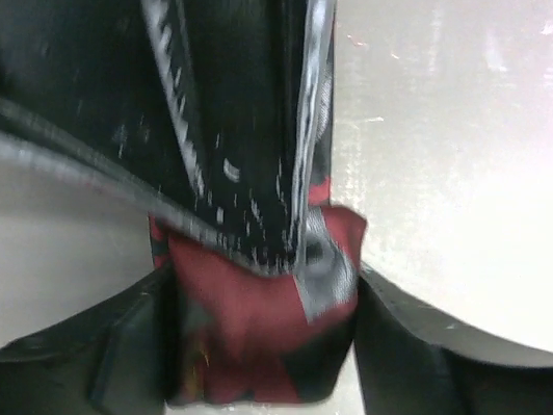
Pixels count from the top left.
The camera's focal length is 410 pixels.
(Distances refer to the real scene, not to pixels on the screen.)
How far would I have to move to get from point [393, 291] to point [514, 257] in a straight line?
9.0 cm
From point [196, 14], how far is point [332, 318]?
7.9 cm
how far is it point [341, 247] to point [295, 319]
2.3 cm
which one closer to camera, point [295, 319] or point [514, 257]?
point [295, 319]
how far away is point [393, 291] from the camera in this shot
10.9 cm
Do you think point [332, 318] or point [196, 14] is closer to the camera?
point [196, 14]
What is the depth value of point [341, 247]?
10.9 cm
